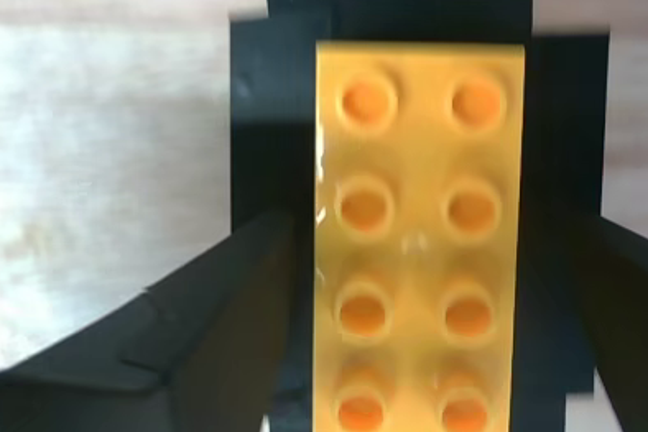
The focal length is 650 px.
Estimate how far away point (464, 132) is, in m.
0.101
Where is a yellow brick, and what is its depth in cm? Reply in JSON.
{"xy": [418, 122], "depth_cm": 10.1}
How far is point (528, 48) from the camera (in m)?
0.126
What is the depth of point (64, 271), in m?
0.133
